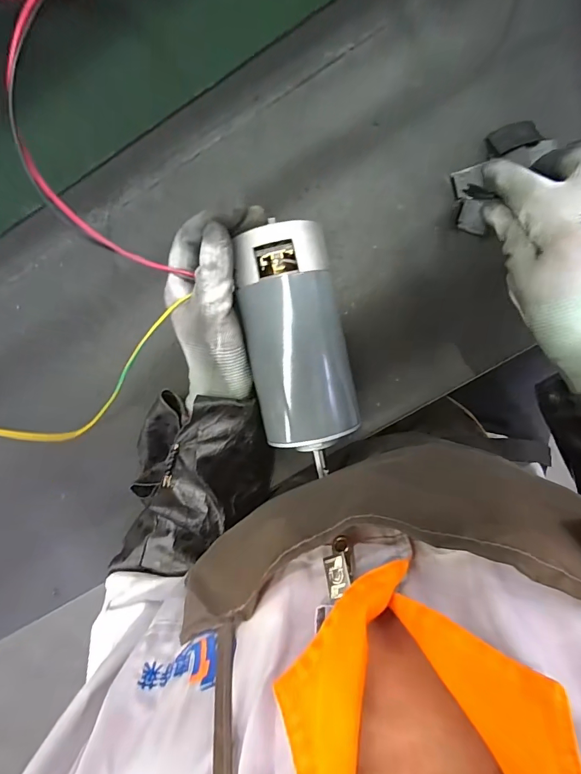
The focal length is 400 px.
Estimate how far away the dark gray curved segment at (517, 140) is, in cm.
33.4
